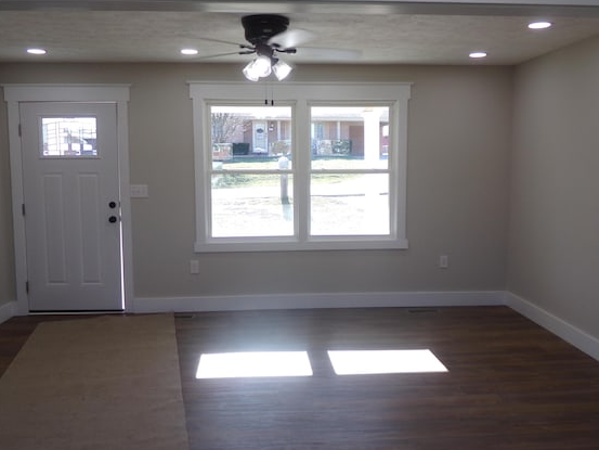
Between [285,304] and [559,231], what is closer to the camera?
[559,231]

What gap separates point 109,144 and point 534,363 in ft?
13.5

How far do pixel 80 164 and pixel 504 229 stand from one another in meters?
4.21

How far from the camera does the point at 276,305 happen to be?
530 cm

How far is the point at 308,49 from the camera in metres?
3.67

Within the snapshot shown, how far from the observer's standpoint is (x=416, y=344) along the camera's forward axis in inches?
170

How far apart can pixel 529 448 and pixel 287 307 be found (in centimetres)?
286

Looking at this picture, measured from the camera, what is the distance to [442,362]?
12.9ft

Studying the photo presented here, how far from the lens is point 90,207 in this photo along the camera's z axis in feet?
16.9

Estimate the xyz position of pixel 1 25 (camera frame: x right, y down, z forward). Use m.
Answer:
(-1.93, -1.29, 3.48)

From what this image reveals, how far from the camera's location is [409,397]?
3.37 meters

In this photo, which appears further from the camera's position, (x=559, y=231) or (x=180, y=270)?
(x=180, y=270)

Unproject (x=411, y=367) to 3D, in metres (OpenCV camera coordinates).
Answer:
(0.81, 1.02, 3.85)

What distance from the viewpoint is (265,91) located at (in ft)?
16.7

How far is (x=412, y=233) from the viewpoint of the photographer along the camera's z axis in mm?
5316

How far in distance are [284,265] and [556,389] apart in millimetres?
2671

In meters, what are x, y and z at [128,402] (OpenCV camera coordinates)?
(-1.06, 1.10, 3.35)

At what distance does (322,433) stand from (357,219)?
277 cm

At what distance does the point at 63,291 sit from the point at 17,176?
3.84 ft

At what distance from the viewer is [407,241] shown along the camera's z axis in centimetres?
532
